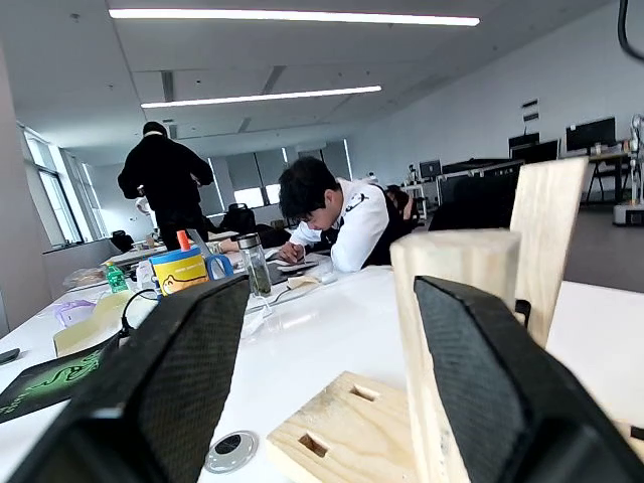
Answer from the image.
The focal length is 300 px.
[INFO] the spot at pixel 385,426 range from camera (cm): 29.6
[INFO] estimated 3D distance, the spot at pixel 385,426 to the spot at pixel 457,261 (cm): 24.7
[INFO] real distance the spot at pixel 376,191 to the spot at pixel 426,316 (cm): 99.2
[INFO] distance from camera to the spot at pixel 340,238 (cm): 98.1
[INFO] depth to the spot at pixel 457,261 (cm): 10.6
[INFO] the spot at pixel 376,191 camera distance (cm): 103.8
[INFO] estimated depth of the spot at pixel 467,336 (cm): 6.6
